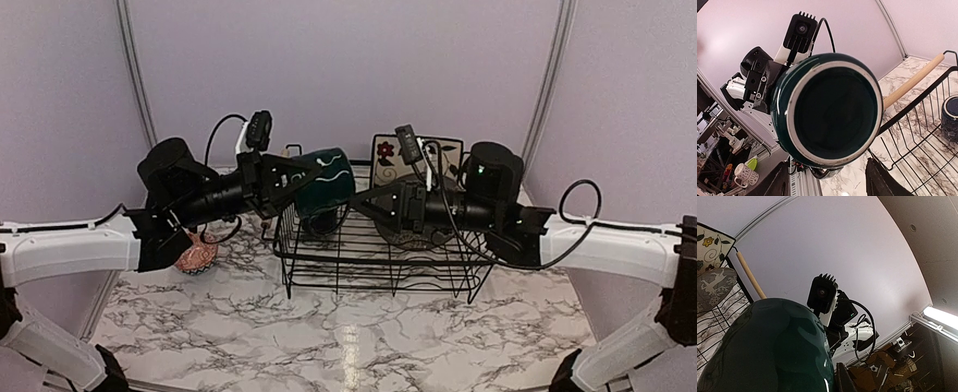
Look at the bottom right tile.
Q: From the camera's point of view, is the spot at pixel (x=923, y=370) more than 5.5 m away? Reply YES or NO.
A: NO
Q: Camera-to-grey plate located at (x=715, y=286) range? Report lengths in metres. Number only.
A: 0.30
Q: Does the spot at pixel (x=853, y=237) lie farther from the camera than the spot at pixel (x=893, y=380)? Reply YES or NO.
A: NO
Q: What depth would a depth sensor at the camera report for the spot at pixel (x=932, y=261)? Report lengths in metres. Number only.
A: 1.71
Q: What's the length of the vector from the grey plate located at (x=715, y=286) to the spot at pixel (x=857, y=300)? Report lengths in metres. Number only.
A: 0.65
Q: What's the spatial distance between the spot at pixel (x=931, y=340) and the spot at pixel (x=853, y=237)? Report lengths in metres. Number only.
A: 3.68
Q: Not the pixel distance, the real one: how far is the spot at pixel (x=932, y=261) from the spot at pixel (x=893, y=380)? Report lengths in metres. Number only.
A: 2.67
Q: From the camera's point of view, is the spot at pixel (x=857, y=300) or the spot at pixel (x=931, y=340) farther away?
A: spot at pixel (x=931, y=340)
